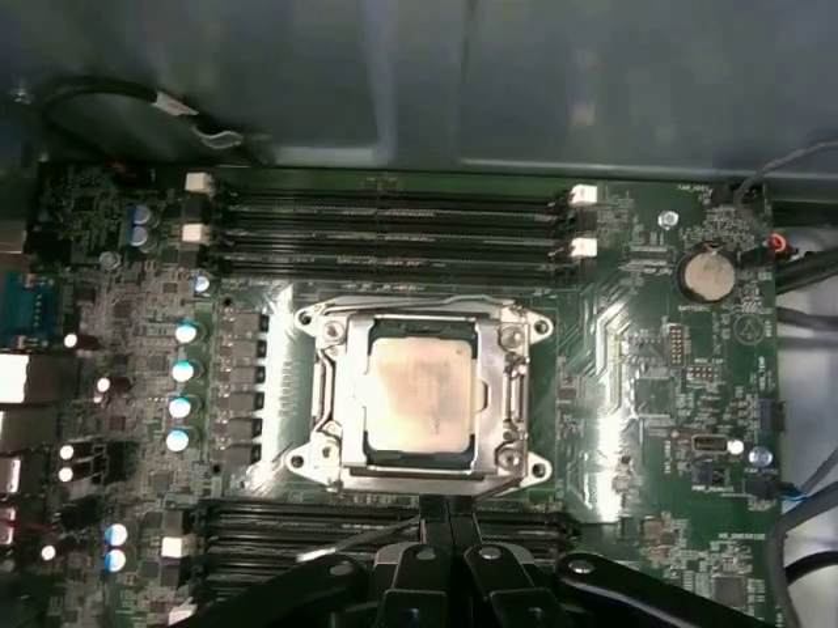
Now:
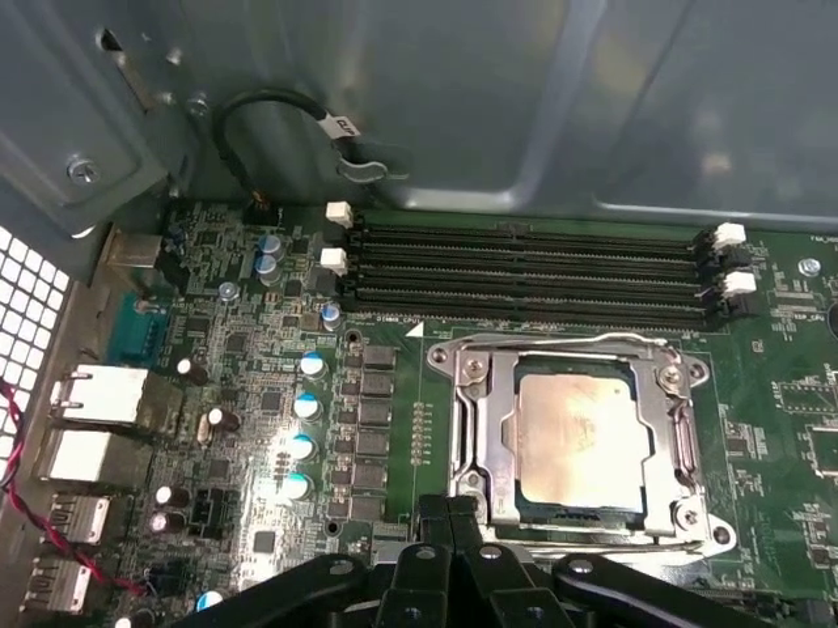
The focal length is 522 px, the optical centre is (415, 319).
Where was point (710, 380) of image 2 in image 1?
[553, 335]
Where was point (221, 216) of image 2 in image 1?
[96, 179]
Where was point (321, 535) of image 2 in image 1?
[207, 475]
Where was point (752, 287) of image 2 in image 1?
[594, 251]
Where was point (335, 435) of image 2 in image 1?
[215, 392]
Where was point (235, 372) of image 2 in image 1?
[123, 337]
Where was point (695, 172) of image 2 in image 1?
[547, 135]
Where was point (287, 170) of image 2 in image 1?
[144, 139]
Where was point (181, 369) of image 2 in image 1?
[68, 344]
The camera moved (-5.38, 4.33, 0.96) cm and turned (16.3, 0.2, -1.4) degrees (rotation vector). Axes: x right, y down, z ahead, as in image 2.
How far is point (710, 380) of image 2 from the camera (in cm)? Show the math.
In image 1: (553, 335)
Lens distortion: small
Corrected for the turn = (553, 335) rotated by (-16.3, -0.2, 1.4) degrees = (556, 493)
Parallax in x = 556 - 710 = -154 px
Pixels from centre = 556 - 415 = 141 px
Depth = (focal length * move right - pixels from centre * move ahead) / parallax = (522 * (-5.38) - 141 * 0.96) / (-154) = (-2808.36 - 135.36) / (-154) = -2943.72 / (-154) = 19.1 cm
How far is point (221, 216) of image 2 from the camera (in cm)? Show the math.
In image 1: (96, 179)
Lens distortion: small
Corrected for the turn = (96, 179) rotated by (-16.3, -0.2, 1.4) degrees = (107, 323)
Parallax in x = 107 - 221 = -114 px
Pixels from centre = 107 - 415 = -308 px
Depth = (focal length * move right - pixels from centre * move ahead) / parallax = (522 * (-5.38) - (-308) * 0.96) / (-114) = (-2808.36 - (-295.68)) / (-114) = -2512.68 / (-114) = 22.0 cm
